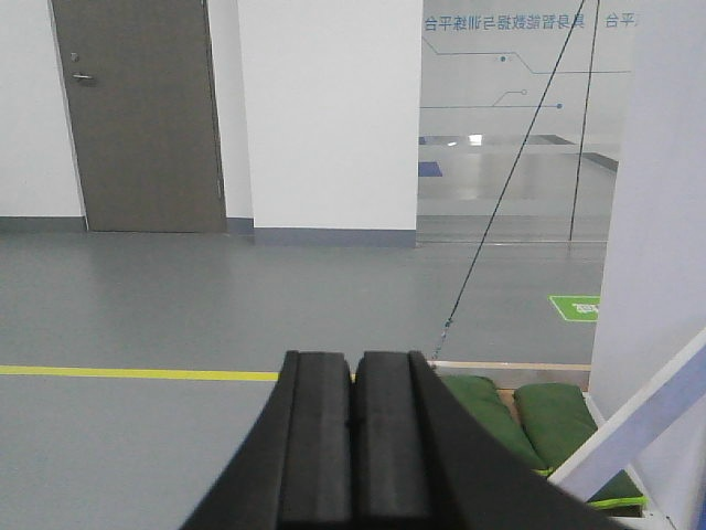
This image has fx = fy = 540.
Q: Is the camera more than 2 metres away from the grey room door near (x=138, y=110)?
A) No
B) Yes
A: B
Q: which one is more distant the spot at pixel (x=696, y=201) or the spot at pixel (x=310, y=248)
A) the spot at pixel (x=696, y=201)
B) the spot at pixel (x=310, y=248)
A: B
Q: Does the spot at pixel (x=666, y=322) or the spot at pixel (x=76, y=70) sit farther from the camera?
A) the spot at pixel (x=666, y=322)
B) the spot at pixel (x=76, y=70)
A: B
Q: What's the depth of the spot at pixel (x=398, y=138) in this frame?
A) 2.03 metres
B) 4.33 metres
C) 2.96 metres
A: C
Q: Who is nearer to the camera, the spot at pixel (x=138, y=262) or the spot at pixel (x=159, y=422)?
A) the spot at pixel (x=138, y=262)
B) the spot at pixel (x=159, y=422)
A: B
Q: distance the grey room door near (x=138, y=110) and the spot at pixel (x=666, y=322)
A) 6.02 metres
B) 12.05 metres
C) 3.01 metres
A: C
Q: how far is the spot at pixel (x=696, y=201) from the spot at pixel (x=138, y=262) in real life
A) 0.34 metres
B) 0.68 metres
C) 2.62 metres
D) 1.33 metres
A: C
